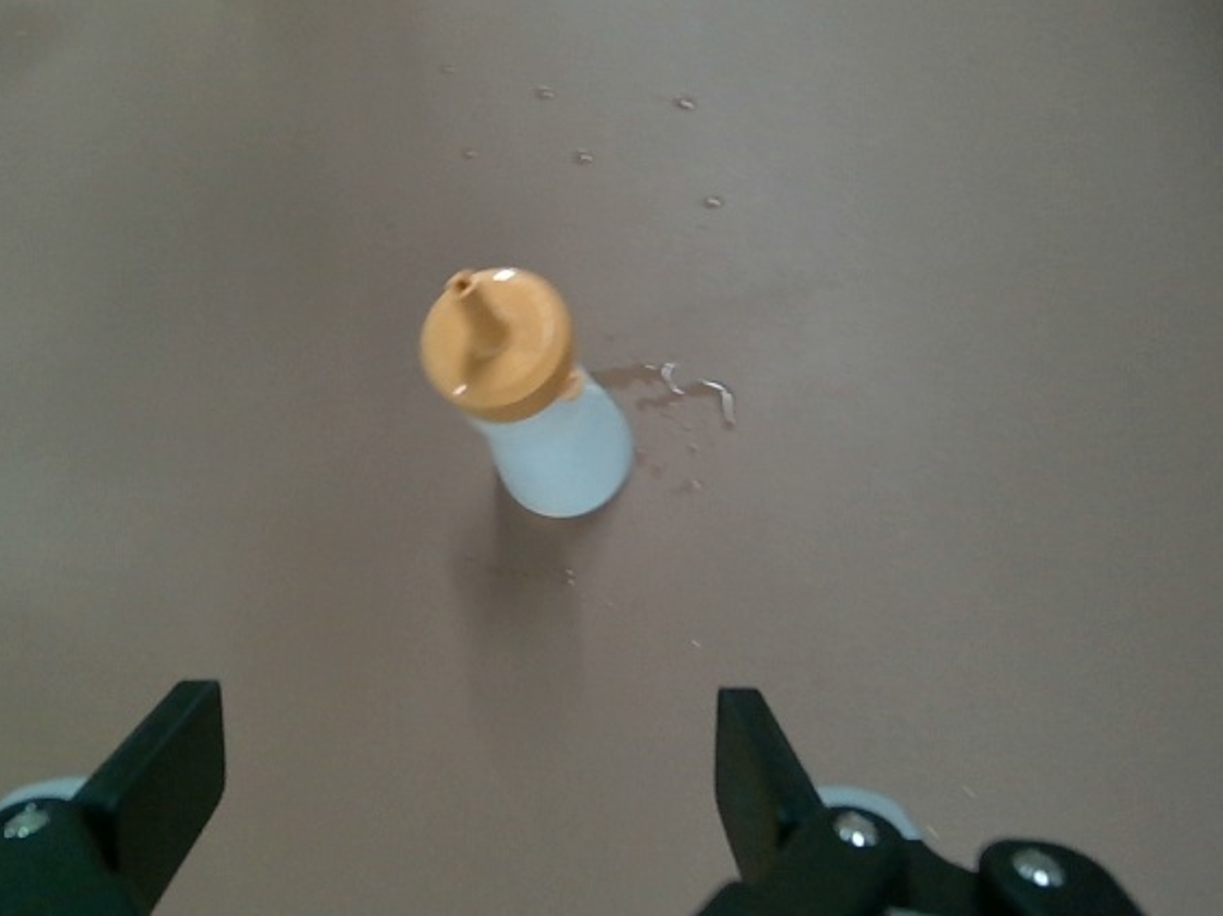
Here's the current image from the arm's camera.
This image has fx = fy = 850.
(1) Check whether the orange cap measures more than 4 centimeters from side to side.
Solution: yes
